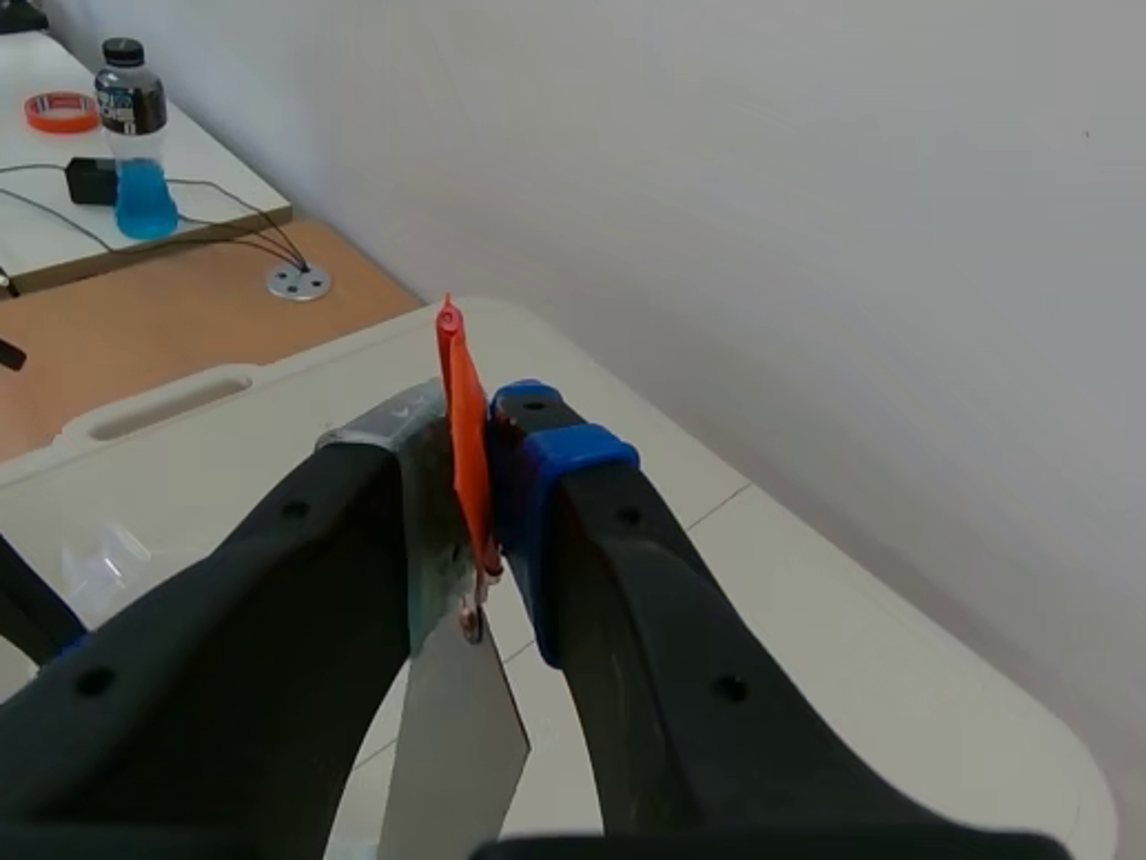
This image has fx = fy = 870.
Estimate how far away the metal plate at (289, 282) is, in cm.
99.2
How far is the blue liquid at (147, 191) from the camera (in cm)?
100.4
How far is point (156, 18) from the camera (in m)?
1.245
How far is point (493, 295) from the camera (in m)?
0.948
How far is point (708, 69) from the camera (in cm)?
66.3
